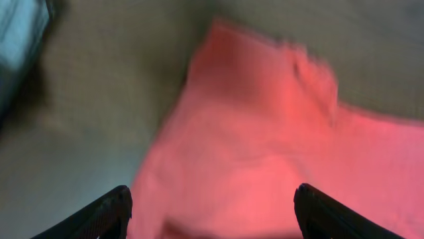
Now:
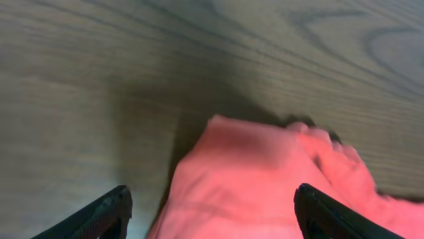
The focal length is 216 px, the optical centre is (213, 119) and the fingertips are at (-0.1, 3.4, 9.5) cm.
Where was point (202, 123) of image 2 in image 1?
[206, 24]
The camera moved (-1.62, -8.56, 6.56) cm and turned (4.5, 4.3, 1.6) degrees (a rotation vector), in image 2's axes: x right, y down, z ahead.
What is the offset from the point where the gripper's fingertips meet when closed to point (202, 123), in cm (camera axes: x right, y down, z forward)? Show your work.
Match in image 1: (206, 24)
Lens distortion: small
Corrected for the turn = (206, 24) rotated by (-4.5, -4.3, -1.6) degrees = (188, 44)
Disparity in y = 44 - 123 = -79 px
Pixels from centre = 44 - 119 = -75 px
Depth = (focal length * move down - pixels from centre * move ahead) / disparity = (216 * (-8.56) - (-75) * 6.56) / (-79) = (-1848.96 - (-492)) / (-79) = -1356.96 / (-79) = 17.2 cm
Right of the camera = (x - centre x) * depth / focal length = (202 - 213) * 17.2 / 216 = -0.9 cm
Down from the camera = (y - centre y) * depth / focal length = (123 - 119) * 17.2 / 216 = 0.3 cm
Offset = (right, down, depth) - fingertips = (-0.9, 0.3, 17.2) - (-0.1, 3.4, 9.5) = (-0.8, -3.1, 7.7) cm
Between the fingers? no
